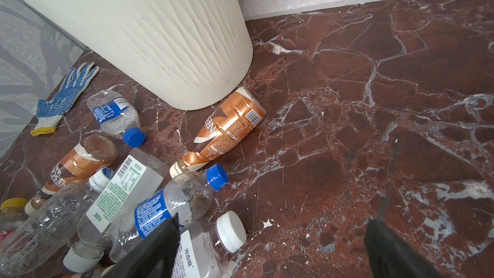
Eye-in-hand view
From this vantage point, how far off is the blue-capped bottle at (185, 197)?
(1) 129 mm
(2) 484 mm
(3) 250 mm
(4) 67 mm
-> 3
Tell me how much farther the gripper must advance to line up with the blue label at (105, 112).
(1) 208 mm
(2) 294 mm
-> 2
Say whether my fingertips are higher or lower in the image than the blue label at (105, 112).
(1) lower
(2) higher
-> 1
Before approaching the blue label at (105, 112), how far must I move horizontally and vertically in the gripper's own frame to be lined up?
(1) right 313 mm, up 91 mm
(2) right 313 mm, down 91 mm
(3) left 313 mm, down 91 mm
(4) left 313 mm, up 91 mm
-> 3
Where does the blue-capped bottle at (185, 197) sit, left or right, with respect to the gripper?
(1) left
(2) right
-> 1
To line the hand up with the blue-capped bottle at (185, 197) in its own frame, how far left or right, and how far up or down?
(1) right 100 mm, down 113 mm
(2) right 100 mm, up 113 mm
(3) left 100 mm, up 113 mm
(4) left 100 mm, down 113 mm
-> 4
